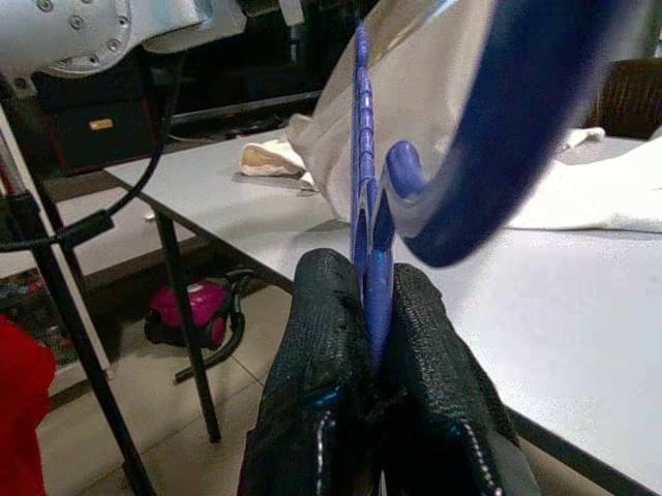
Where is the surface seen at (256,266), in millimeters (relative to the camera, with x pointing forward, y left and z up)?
(403, 77, -20)

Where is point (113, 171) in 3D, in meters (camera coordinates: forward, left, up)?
(0.707, 0.380, 0.127)

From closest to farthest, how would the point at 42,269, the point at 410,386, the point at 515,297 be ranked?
the point at 410,386 < the point at 515,297 < the point at 42,269

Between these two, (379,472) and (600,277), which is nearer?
(379,472)

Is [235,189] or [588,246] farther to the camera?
[235,189]

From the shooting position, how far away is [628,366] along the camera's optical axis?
0.254m

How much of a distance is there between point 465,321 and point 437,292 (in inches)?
8.83

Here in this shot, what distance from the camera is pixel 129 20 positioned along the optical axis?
21.8 cm

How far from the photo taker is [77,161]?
3.297 feet

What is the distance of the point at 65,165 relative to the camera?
0.990m

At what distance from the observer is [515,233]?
40.5 centimetres

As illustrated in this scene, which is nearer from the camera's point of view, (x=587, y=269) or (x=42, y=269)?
(x=587, y=269)

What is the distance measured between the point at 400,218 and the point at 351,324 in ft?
0.060

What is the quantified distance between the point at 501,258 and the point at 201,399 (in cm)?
80.8

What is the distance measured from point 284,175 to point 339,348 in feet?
1.934

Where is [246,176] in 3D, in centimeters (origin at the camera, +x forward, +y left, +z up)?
(64.5, 13.7, 10.7)

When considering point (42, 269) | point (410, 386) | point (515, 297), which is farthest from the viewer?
point (42, 269)

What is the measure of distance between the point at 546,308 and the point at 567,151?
0.463 m

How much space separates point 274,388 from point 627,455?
0.737ft

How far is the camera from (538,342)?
272mm

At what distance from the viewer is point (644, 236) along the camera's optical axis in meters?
0.382

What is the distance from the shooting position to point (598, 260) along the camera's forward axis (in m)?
0.347

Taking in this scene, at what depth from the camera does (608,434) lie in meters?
0.215
